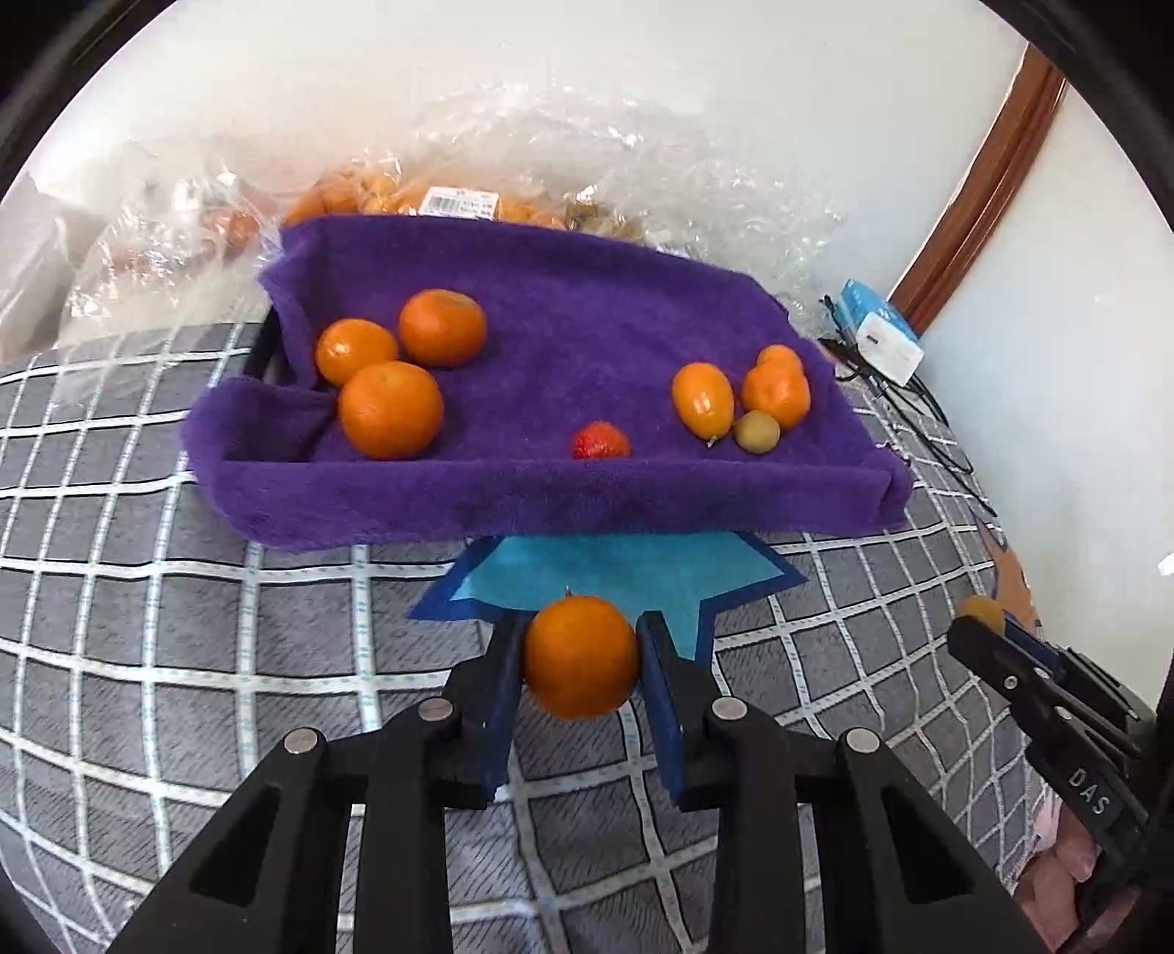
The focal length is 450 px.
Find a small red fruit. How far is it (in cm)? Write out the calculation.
Position in the image: (601, 439)
Edges: (572, 440), (628, 439)
Apparent size = √((628 - 572)² + (440 - 439)²) = 56 px
Actual size ≈ 2.3 cm
Depth = focal length × actual size / apparent size = 450 × 2.3 / 56 = 18.5 cm
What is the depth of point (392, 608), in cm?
13.8
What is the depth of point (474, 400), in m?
0.193
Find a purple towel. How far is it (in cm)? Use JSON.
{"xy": [593, 323], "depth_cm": 25.9}
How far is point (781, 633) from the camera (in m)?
0.180
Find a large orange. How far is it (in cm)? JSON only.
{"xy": [580, 657], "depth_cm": 10.1}
